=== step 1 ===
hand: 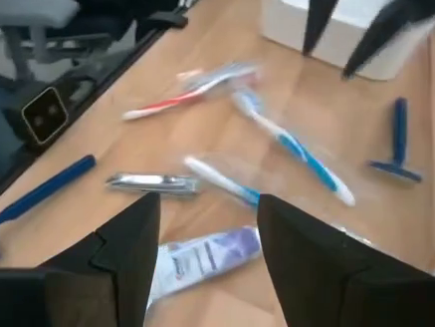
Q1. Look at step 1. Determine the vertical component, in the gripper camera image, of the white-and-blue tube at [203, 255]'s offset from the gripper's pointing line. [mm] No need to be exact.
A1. 91mm down

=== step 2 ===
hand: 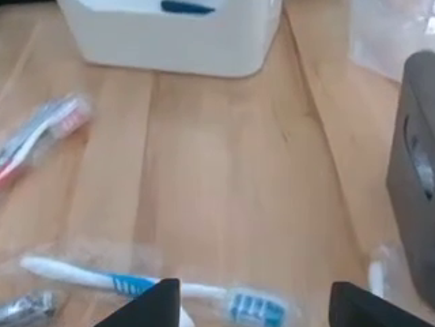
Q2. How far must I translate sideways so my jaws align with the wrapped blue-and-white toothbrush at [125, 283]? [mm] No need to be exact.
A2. 64mm to the left

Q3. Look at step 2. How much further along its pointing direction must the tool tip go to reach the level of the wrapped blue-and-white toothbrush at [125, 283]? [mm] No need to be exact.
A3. approx. 123mm

